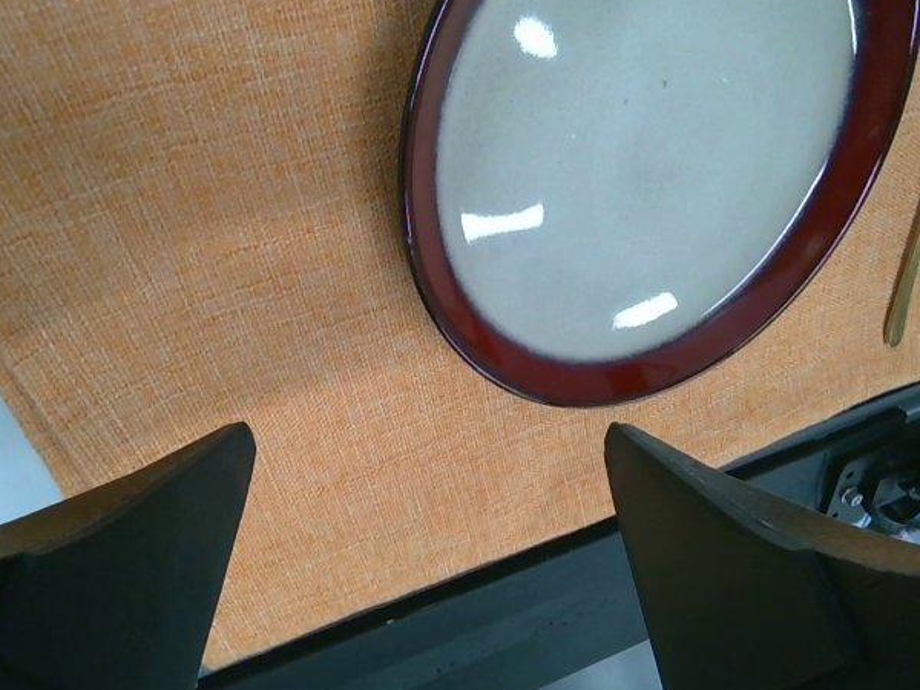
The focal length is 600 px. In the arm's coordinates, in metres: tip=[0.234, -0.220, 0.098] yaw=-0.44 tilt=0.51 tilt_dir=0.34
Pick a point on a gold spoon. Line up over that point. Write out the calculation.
Gold spoon: pixel (894, 330)
Going straight down, the gripper lands at: (348, 311)
Error right in the picture ≈ 0.301 m
Error up in the picture ≈ -0.061 m
Picture right, in the arm's axes = (cos(yaw), sin(yaw)) = (cos(-0.44), sin(-0.44)) = (0.905, -0.426)
Picture up, in the arm's axes = (-sin(yaw), cos(yaw)) = (0.426, 0.905)
Move = error right * picture right + error up * picture up = 0.301 * (0.905, -0.426) + (-0.061) * (0.426, 0.905) = (0.246, -0.183) m
Target = tip + move = (0.234, -0.220) + (0.246, -0.183) = (0.480, -0.403) m
Length of the move = sqrt(0.246^2 + (-0.183)^2) = 0.307 m
Already lined up (within 0.02 m)? 0.307 >= 0.02, so no
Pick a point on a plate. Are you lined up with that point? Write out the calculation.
Plate: pixel (638, 164)
Going straight down, the gripper lands at: (348, 311)
Error right in the picture ≈ 0.107 m
Error up in the picture ≈ 0.044 m
Picture right, in the arm's axes = (cos(yaw), sin(yaw)) = (cos(-0.44), sin(-0.44)) = (0.905, -0.426)
Picture up, in the arm's axes = (-sin(yaw), cos(yaw)) = (0.426, 0.905)
Move = error right * picture right + error up * picture up = 0.107 * (0.905, -0.426) + 0.044 * (0.426, 0.905) = (0.116, -0.006) m
Target = tip + move = (0.234, -0.220) + (0.116, -0.006) = (0.350, -0.226) m
Length of the move = sqrt(0.116^2 + (-0.006)^2) = 0.116 m
Lined up (within 0.02 m)? 0.116 >= 0.02, so no
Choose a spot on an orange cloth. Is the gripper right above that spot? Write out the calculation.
Orange cloth: pixel (172, 264)
Going straight down, the gripper lands at: (348, 311)
Error right in the picture ≈ -0.053 m
Error up in the picture ≈ 0.025 m
Picture right, in the arm's axes = (cos(yaw), sin(yaw)) = (cos(-0.44), sin(-0.44)) = (0.905, -0.426)
Picture up, in the arm's axes = (-sin(yaw), cos(yaw)) = (0.426, 0.905)
Move = error right * picture right + error up * picture up = -0.053 * (0.905, -0.426) + 0.025 * (0.426, 0.905) = (-0.037, 0.045) m
Target = tip + move = (0.234, -0.220) + (-0.037, 0.045) = (0.197, -0.175) m
Length of the move = sqrt((-0.037)^2 + 0.045^2) = 0.058 m
Lined up (within 0.02 m)? 0.058 >= 0.02, so no
